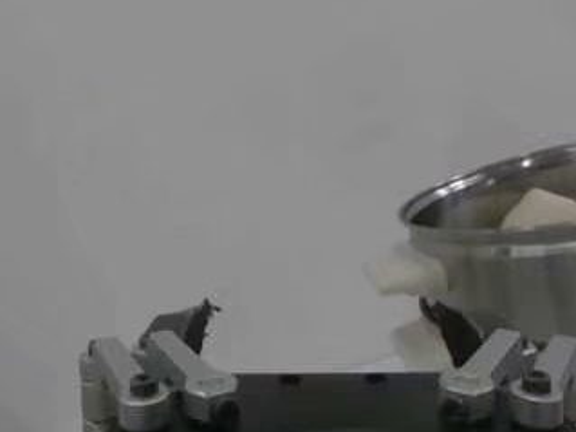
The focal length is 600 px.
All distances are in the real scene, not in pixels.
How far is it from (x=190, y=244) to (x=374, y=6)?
0.35 metres

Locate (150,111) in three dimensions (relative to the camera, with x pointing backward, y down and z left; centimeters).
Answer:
(-66.1, -11.8, 15.4)

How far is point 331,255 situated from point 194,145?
20.7cm

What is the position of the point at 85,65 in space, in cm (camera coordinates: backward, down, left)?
(-64.4, -16.5, 22.2)

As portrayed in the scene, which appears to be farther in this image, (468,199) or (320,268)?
(320,268)

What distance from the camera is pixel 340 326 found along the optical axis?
73.3cm

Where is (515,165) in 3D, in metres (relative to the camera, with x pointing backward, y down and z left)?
(-0.522, -0.045, -0.202)

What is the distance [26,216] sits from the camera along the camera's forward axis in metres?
0.67

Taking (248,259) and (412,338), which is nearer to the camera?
(412,338)

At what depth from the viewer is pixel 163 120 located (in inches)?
26.16

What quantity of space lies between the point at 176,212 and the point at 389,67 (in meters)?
0.30

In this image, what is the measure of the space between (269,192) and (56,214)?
241 mm

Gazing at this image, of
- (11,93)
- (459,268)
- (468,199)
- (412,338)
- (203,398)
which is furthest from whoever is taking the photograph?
(11,93)

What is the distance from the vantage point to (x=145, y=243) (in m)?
0.69

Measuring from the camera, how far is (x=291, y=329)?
727mm

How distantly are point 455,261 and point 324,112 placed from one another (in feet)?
1.20

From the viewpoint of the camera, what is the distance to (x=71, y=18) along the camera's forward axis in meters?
0.63

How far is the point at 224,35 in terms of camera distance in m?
0.66

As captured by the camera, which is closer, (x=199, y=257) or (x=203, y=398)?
(x=203, y=398)

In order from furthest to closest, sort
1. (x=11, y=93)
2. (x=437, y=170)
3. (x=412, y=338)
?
(x=437, y=170) → (x=11, y=93) → (x=412, y=338)

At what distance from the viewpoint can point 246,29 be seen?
65.8cm

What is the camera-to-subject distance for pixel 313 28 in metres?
0.67

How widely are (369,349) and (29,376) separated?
401 mm
